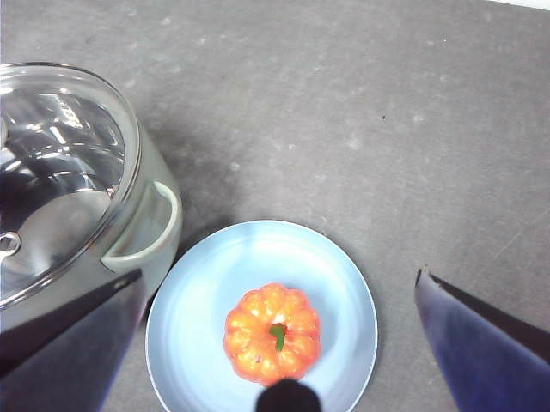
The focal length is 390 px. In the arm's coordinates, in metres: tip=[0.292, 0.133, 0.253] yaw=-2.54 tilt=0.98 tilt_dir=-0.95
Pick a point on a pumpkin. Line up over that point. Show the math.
Pumpkin: at (271, 334)
Where the gripper would land: (283, 395)
Error right in the picture ≈ -0.010 m
Error up in the picture ≈ 0.033 m
Picture right, in the arm's axes = (cos(yaw), sin(yaw)) = (cos(-2.54), sin(-2.54)) = (-0.824, -0.566)
Picture up, in the arm's axes = (-sin(yaw), cos(yaw)) = (0.566, -0.824)
Move = error right * picture right + error up * picture up = -0.010 * (-0.824, -0.566) + 0.033 * (0.566, -0.824) = (0.027, -0.022) m
Target = tip + move = (0.292, 0.133) + (0.027, -0.022) = (0.319, 0.111) m
Length of the move = sqrt(0.027^2 + (-0.022)^2) = 0.035 m
Lined up already (within 0.02 m)? 0.035 >= 0.02, so no
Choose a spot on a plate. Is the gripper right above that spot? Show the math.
Plate: at (215, 282)
Where the gripper would land: (283, 395)
Error right in the picture ≈ -0.068 m
Error up in the picture ≈ 0.099 m
Picture right, in the arm's axes = (cos(yaw), sin(yaw)) = (cos(-2.54), sin(-2.54)) = (-0.824, -0.566)
Picture up, in the arm's axes = (-sin(yaw), cos(yaw)) = (0.566, -0.824)
Move = error right * picture right + error up * picture up = -0.068 * (-0.824, -0.566) + 0.099 * (0.566, -0.824) = (0.112, -0.043) m
Target = tip + move = (0.292, 0.133) + (0.112, -0.043) = (0.404, 0.090) m
Length of the move = sqrt(0.112^2 + (-0.043)^2) = 0.120 m
Lined up (within 0.02 m)? 0.120 >= 0.02, so no
